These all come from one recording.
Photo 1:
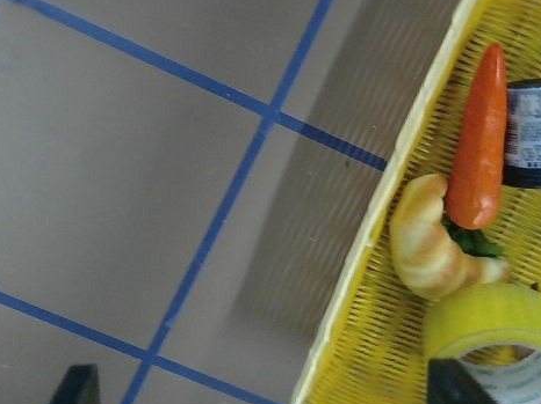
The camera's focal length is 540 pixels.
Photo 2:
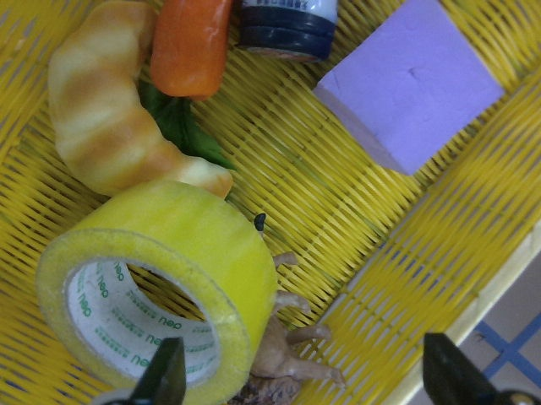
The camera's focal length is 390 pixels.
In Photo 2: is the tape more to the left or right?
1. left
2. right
1.
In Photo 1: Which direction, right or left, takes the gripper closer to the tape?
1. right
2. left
1.
